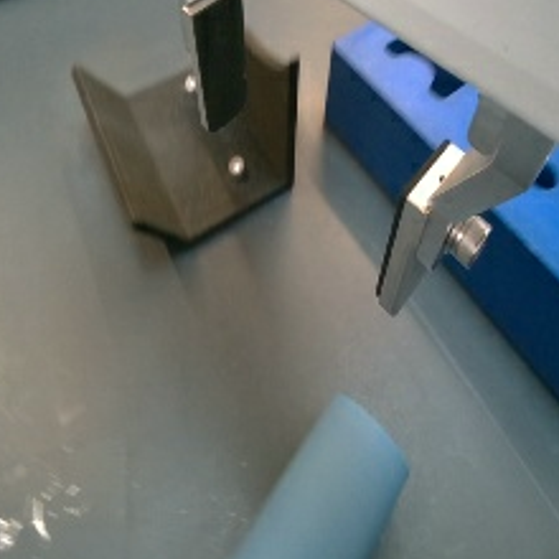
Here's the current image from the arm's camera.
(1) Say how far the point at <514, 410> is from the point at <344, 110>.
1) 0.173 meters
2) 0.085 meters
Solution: 1
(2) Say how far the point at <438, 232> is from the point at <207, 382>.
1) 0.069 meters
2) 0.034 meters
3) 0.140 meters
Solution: 3
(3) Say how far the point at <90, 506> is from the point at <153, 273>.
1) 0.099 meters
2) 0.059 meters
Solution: 1
